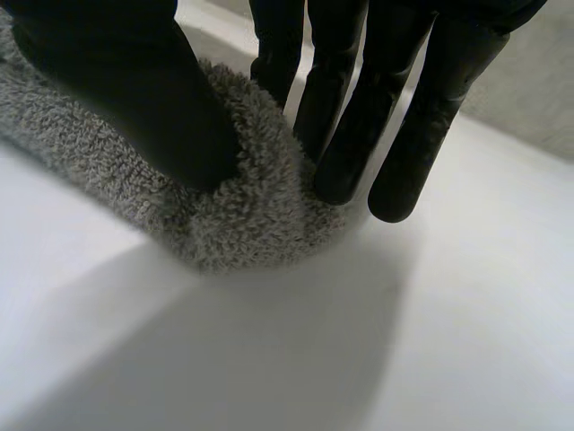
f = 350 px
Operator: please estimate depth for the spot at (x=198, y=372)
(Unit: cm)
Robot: About 13.1 centimeters from the camera.
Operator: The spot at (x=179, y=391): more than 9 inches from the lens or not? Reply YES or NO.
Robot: NO
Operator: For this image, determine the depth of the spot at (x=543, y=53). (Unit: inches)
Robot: It's roughly 20.1 inches from the lens.
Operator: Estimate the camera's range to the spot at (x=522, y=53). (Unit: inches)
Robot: Its depth is about 20.6 inches.
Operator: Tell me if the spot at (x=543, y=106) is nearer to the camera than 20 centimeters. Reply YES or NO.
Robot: NO
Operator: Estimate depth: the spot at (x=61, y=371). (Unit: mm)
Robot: Approximately 122 millimeters.
